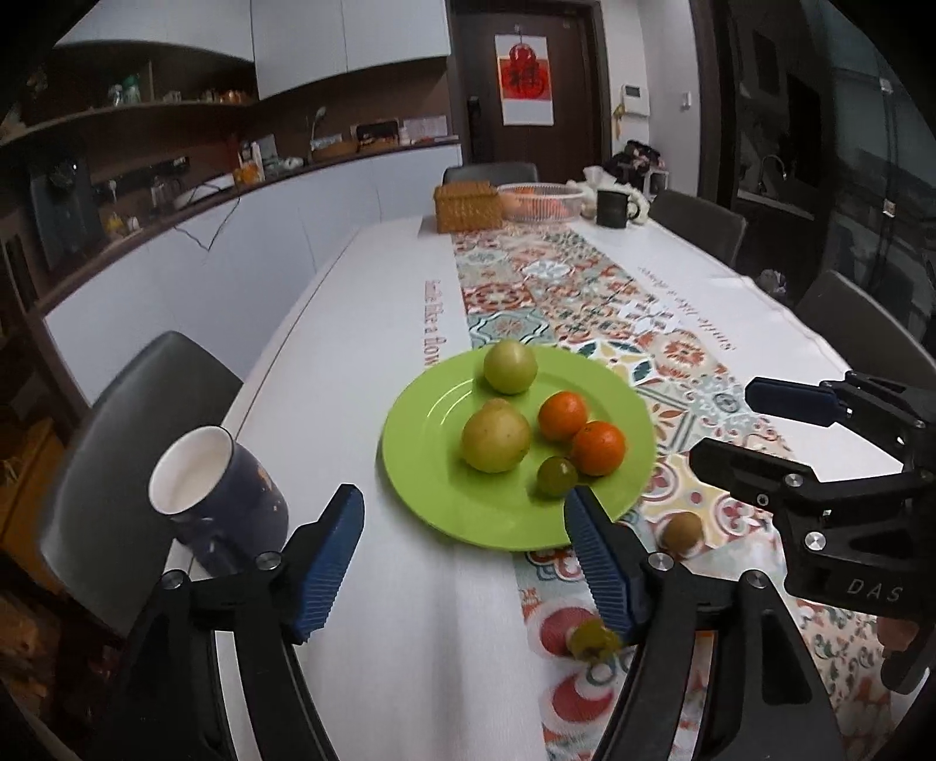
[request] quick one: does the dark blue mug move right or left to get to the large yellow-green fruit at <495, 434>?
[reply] right
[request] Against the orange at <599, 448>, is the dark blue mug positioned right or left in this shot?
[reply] left
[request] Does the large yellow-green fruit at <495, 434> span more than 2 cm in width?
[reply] yes
